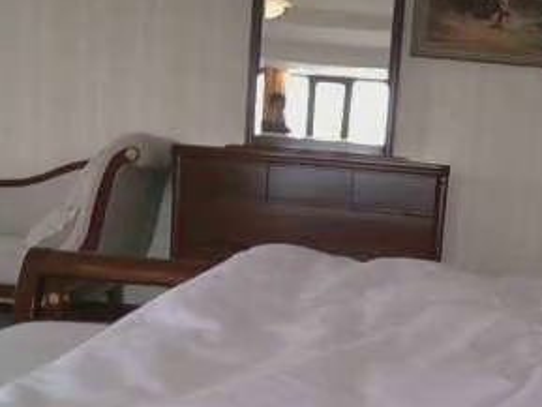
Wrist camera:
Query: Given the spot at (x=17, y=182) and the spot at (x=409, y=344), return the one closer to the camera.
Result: The spot at (x=409, y=344), by the look of it.
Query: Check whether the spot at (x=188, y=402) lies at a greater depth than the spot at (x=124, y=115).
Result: no
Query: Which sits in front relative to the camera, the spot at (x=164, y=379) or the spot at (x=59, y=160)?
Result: The spot at (x=164, y=379), by the look of it.
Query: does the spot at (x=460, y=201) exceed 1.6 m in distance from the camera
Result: yes
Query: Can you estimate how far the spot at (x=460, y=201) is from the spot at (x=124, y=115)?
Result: It's about 1.67 m.
